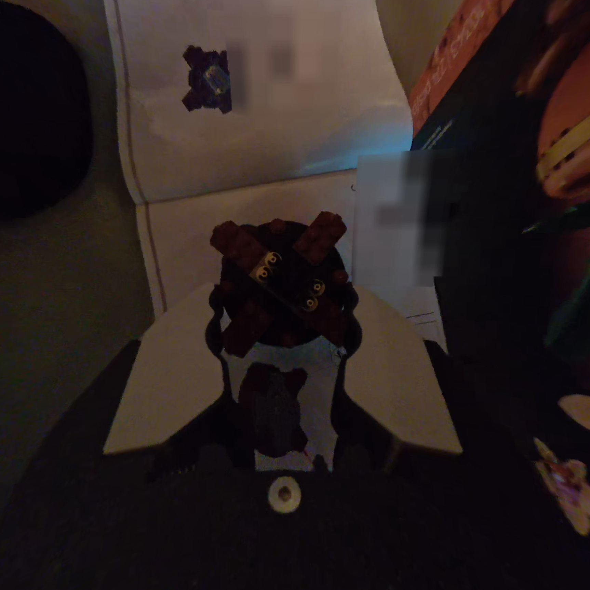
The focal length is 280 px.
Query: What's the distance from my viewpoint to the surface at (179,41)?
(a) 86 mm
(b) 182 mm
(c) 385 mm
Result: b
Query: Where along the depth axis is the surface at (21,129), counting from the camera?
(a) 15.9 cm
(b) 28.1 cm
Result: a
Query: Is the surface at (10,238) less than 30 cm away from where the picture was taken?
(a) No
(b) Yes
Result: b
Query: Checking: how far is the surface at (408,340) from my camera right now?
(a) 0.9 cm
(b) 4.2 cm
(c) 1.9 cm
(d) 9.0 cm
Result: d
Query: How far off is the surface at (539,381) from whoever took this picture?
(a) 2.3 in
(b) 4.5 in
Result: b
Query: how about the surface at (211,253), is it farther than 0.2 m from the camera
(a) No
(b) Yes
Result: a
